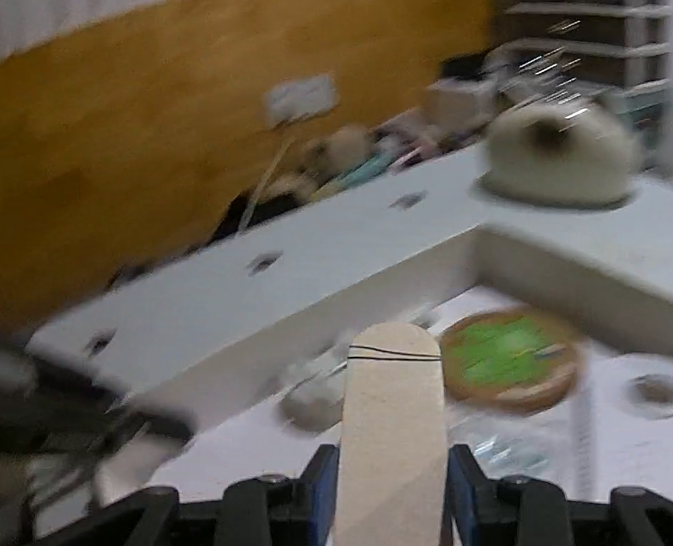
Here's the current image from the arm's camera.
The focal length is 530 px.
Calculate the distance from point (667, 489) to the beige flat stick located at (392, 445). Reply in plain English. distance from point (667, 489) to the beige flat stick located at (392, 445) is roughly 16.4cm
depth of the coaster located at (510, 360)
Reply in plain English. The coaster located at (510, 360) sits 31.1cm from the camera.
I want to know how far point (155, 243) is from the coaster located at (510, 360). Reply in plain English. Measured point to point, point (155, 243) and the coaster located at (510, 360) are 98.9cm apart.
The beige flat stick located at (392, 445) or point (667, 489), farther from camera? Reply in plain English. Of the beige flat stick located at (392, 445) and point (667, 489), the more remote from the camera is point (667, 489).
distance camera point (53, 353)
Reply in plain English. The depth at point (53, 353) is 46.0cm.
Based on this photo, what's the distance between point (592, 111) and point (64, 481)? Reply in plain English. Measured point to point, point (592, 111) and point (64, 481) are 57.2cm apart.
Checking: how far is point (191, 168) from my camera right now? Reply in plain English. Seen from the camera, point (191, 168) lies at a depth of 113.4cm.
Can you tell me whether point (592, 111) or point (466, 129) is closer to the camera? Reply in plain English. Between point (592, 111) and point (466, 129), the one closer to the camera is point (592, 111).
